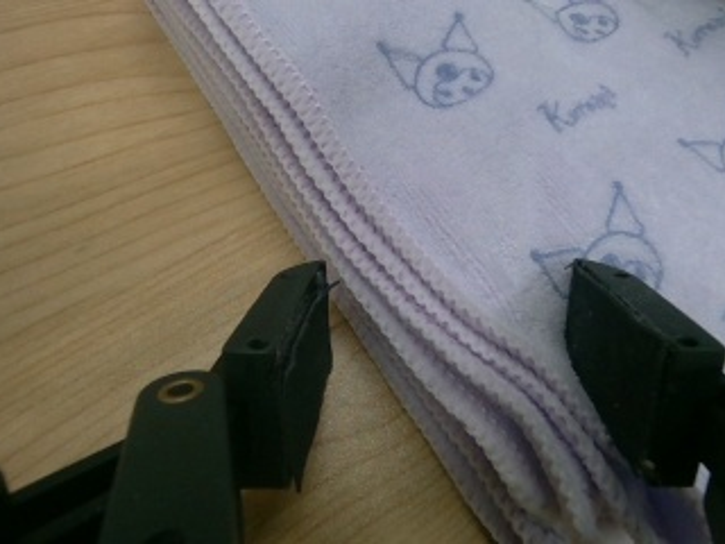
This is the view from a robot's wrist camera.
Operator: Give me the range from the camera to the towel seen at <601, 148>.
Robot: 10.0 centimeters.
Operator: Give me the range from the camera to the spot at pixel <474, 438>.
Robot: 7.8 centimeters.
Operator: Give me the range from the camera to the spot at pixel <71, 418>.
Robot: 10.0 centimeters.
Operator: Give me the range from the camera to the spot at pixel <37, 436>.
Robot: 9.8 centimeters.
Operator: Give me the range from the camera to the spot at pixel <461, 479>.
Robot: 9.5 centimeters.
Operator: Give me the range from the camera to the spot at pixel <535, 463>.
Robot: 7.6 centimeters.
